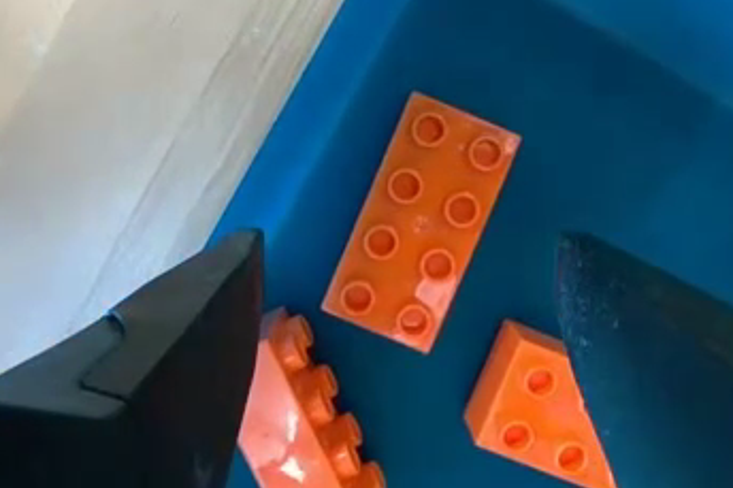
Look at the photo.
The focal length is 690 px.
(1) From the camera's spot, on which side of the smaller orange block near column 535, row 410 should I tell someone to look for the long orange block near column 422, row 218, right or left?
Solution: left
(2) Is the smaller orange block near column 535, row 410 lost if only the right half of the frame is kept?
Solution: no
